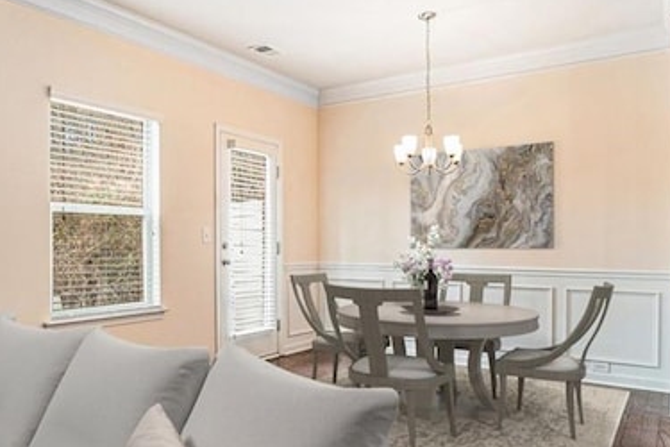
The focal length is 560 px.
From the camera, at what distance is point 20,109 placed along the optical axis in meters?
3.33

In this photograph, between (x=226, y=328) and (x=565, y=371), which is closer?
(x=565, y=371)

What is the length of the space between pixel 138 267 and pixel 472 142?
3.18m

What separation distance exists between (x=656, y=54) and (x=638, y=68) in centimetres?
15

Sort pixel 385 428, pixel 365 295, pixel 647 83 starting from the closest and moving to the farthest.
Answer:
pixel 385 428 < pixel 365 295 < pixel 647 83

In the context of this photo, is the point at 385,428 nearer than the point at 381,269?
Yes

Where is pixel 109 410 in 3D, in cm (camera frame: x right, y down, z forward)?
(-59, 49, 140)

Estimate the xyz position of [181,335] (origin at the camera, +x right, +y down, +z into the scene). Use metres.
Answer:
(-1.24, 0.90, 4.41)

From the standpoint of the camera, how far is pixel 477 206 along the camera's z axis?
17.3 ft

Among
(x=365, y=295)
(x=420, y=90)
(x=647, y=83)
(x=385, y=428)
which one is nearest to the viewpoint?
(x=385, y=428)

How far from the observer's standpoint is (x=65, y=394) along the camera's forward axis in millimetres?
1532

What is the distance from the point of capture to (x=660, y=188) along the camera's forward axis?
4.59 meters

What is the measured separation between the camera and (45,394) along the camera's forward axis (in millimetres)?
1629

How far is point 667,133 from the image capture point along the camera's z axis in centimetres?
459

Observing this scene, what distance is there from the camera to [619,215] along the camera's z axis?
474 centimetres

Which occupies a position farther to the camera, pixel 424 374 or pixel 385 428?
pixel 424 374

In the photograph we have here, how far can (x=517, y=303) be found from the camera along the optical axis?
507 cm

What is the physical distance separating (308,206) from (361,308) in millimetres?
3029

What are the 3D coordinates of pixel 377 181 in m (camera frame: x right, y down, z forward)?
(0.43, -0.43, 5.86)

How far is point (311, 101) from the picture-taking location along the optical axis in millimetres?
6114

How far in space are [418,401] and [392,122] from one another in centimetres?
311

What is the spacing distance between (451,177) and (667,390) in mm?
2432

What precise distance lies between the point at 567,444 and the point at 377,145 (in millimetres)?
3443
